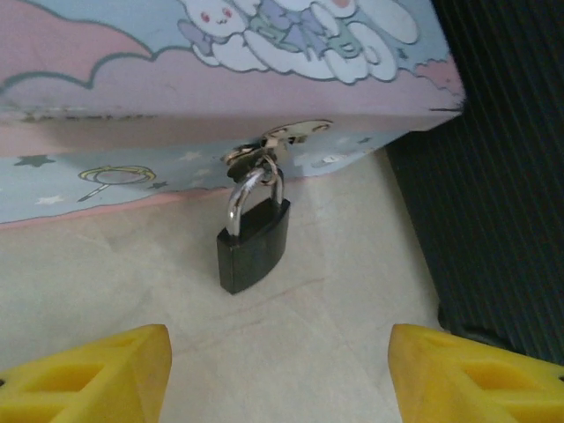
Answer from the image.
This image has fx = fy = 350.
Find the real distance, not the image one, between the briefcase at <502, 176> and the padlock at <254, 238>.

Straight line: 12.2 cm.

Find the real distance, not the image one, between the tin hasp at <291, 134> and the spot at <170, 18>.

Straight line: 4.2 cm.

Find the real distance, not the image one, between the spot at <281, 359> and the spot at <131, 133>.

Straight line: 11.3 cm.

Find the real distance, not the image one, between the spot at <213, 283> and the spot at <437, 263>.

Straight line: 13.0 cm.

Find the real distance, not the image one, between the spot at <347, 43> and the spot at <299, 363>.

Straight line: 12.3 cm.

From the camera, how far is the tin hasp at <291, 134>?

It's roughly 9.6 cm from the lens.

